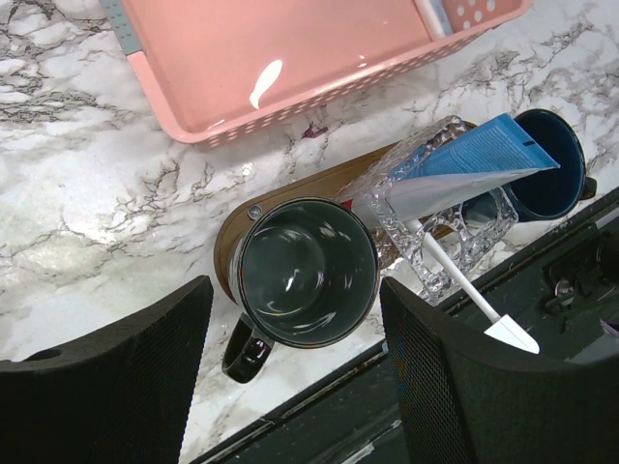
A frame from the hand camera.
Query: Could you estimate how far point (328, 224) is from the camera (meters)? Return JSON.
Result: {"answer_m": 0.260}
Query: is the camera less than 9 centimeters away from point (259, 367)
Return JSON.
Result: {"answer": false}
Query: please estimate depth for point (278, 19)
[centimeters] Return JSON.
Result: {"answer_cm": 34.7}
